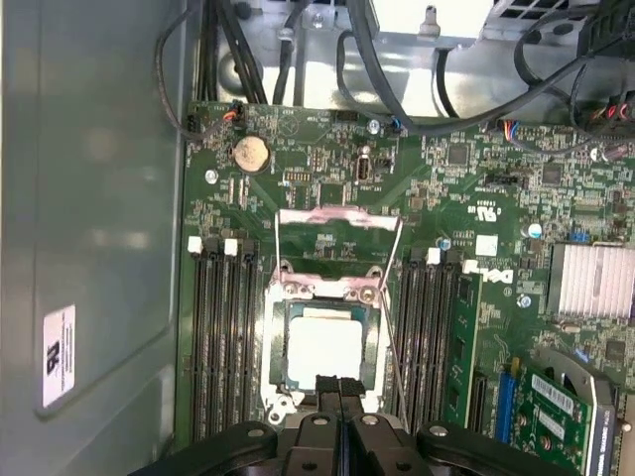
the depth at the socket @ [277, 347]? No need to be exact.
Answer:
about 24 centimeters
distance the cpu @ [323, 351] and the socket @ [277, 347]
No need to be exact.
Answer:
about 3 centimeters
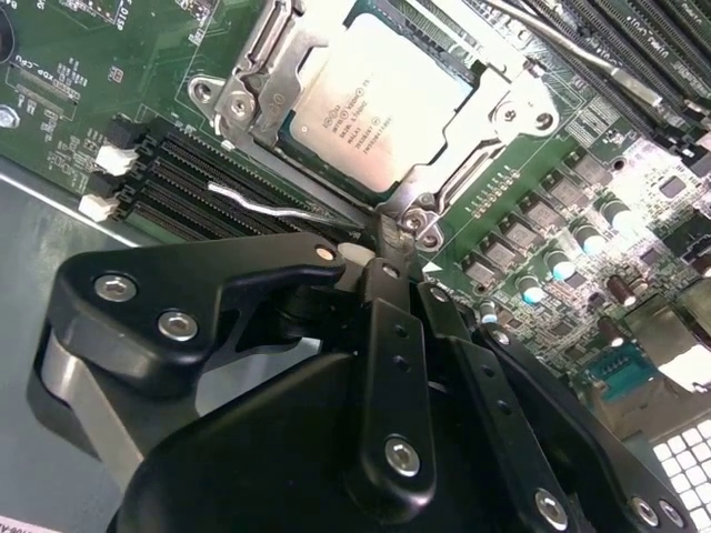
the depth at pixel [49, 355]? No need to be exact.
Answer:
about 7 centimeters
distance the silver metal retention bracket @ [250, 90] and pixel [553, 138]
No need to be exact.
Answer:
about 10 centimeters
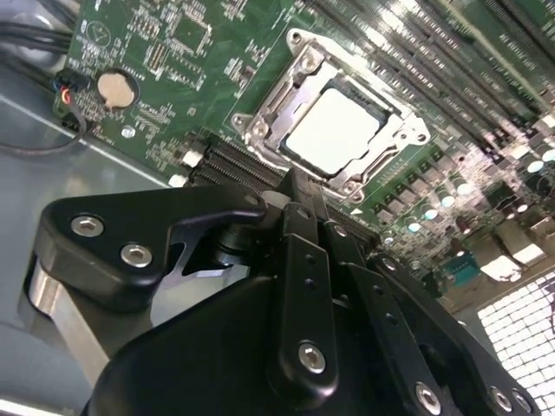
the depth at pixel [413, 210]? No need to be exact.
Answer:
about 24 centimeters
distance the green motherboard @ [164, 53] and the cpu @ [335, 131]
No need to be exact.
Answer:
about 10 centimeters
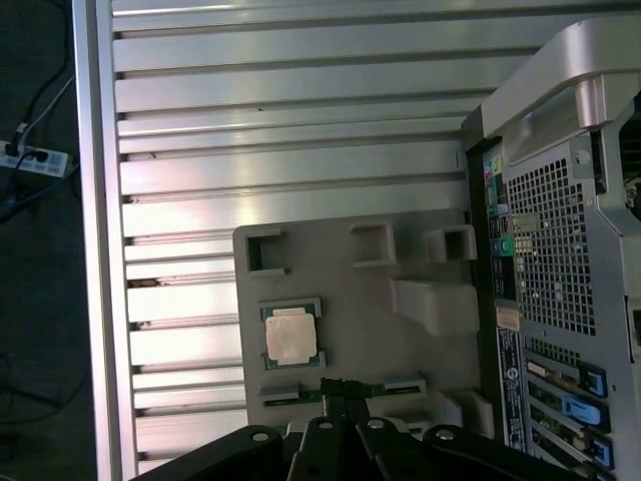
the depth at the slatted metal bench @ [281, 111]? No need to be exact.
Answer:
about 38 centimeters
distance the cpu @ [291, 336] and the slatted metal bench @ [281, 111]
No need to be exact.
Answer:
about 21 centimeters
